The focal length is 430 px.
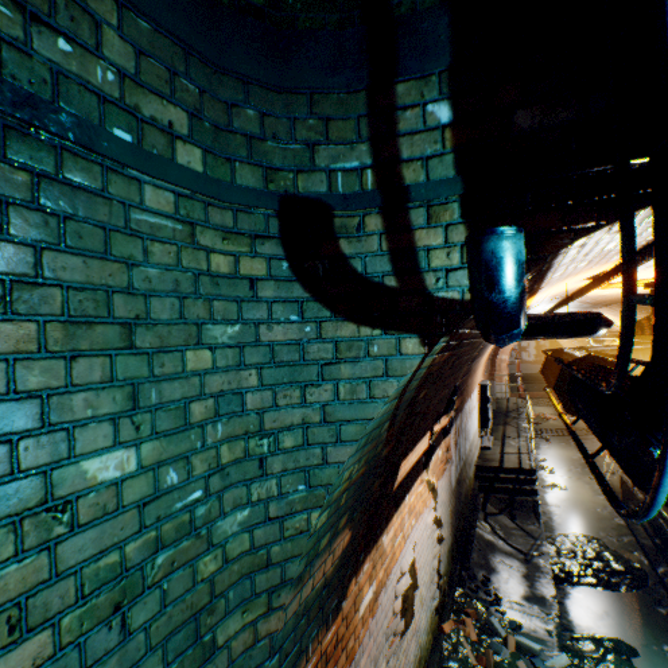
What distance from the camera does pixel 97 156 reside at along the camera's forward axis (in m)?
1.24

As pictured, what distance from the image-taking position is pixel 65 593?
1.06 meters

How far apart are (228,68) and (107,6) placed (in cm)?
52

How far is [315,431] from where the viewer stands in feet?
6.22

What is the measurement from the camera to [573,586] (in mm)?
7413

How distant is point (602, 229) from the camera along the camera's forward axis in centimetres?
179

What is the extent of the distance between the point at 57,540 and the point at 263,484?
821mm

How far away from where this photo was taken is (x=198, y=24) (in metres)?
1.64

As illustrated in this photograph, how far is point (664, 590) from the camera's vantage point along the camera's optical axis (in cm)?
721

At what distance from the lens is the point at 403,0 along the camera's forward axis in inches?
74.7

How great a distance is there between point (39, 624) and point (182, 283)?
103 centimetres

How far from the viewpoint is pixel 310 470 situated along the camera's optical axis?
1.89 metres

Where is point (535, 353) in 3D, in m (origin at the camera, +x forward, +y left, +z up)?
(37.96, -17.32, -1.71)

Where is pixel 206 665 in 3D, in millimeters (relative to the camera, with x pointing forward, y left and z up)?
(1497, 454, -1175)

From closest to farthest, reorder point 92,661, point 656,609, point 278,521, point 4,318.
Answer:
point 4,318
point 92,661
point 278,521
point 656,609

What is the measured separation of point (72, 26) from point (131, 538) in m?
1.48

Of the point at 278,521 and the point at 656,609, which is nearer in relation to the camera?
the point at 278,521

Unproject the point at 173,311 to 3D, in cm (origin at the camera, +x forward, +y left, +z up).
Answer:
(147, 56, 8)

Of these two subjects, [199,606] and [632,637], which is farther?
[632,637]

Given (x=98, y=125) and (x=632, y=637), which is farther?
(x=632, y=637)

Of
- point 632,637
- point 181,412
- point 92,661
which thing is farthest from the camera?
point 632,637

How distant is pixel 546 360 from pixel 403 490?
10.0 ft

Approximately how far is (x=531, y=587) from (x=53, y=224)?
8511mm
